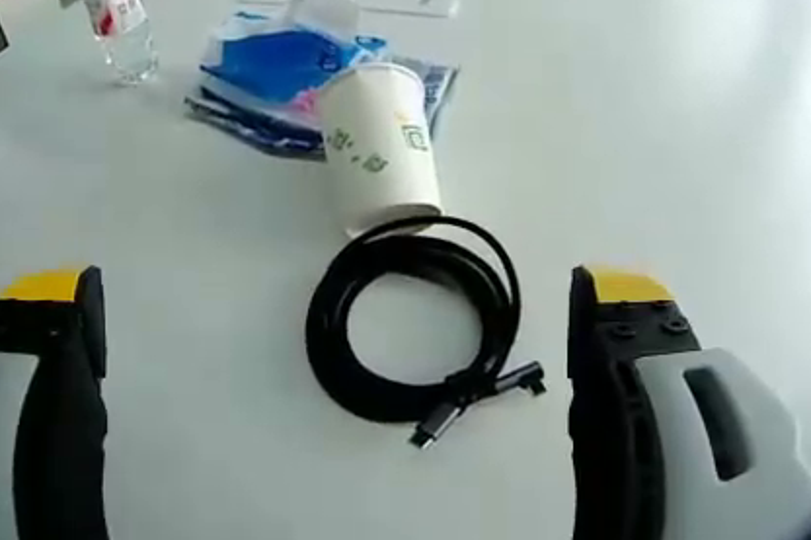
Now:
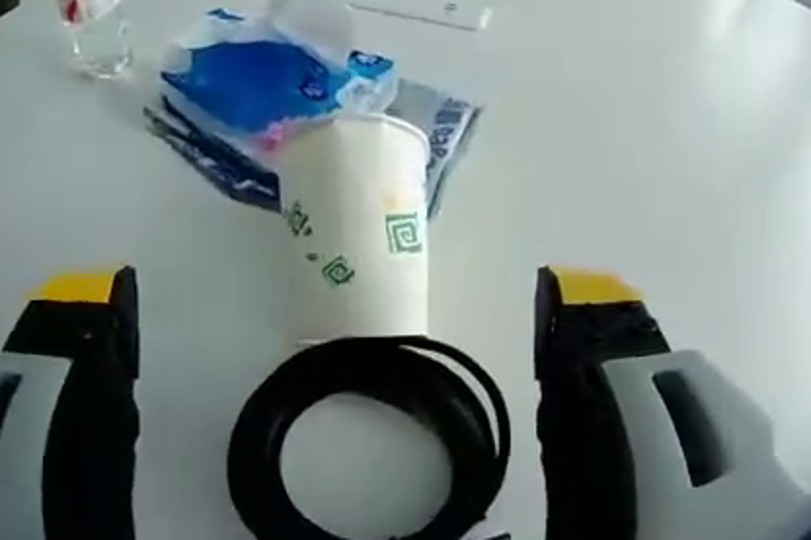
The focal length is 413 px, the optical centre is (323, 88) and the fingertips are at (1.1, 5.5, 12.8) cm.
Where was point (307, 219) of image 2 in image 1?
[347, 136]
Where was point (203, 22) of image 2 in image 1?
[231, 22]
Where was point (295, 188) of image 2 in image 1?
[334, 119]
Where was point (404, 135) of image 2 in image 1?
[406, 77]
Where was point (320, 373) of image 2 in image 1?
[372, 251]
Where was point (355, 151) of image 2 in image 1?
[374, 88]
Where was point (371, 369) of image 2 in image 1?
[406, 251]
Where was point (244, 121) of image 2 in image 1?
[276, 95]
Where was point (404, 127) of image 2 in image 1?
[406, 72]
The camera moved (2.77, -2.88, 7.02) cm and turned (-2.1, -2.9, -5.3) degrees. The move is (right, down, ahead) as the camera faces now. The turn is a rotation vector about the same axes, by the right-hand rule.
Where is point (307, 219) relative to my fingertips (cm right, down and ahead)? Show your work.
In image 1: (347, 136)
Lens distortion: small
Corrected for the turn = (347, 136) rotated by (2.1, 2.9, 5.3) degrees = (364, 124)
Disparity in y = 124 - 219 = -95 px
Pixels from centre = 124 - 88 = 36 px
Depth = (focal length * move down - pixels from centre * move ahead) / disparity = (413 * (-2.88) - 36 * 7.02) / (-95) = (-1189.44 - 252.72) / (-95) = -1442.16 / (-95) = 15.2 cm
Right of the camera ~ -0.6 cm
Down from the camera ~ 5.0 cm
From the fingertips = (right, down, depth) - fingertips = (-0.6, 5.0, 15.2) - (1.1, 5.5, 12.8) = (-1.7, -0.5, 2.4) cm
Between the fingers? no
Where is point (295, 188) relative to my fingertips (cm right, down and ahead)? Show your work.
In image 1: (334, 119)
Lens distortion: small
Corrected for the turn = (334, 119) rotated by (2.1, 2.9, 5.3) degrees = (353, 106)
Disparity in y = 106 - 188 = -82 px
Pixels from centre = 106 - 88 = 18 px
Depth = (focal length * move down - pixels from centre * move ahead) / disparity = (413 * (-2.88) - 18 * 7.02) / (-82) = (-1189.44 - 126.36) / (-82) = -1315.8 / (-82) = 16.0 cm
Right of the camera = (x - centre x) * depth / focal length = (295 - 323) * 16.0 / 413 = -1.1 cm
Down from the camera = (y - centre y) * depth / focal length = (188 - 88) * 16.0 / 413 = 3.9 cm
From the fingertips = (right, down, depth) - fingertips = (-1.1, 3.9, 16.0) - (1.1, 5.5, 12.8) = (-2.2, -1.6, 3.2) cm
Between the fingers? no
